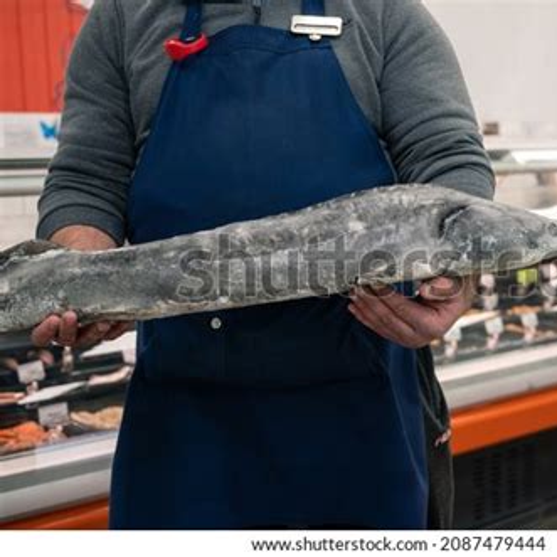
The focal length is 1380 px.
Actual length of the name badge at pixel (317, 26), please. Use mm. 70 millimetres.
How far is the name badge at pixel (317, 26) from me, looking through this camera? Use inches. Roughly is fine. 75 inches.
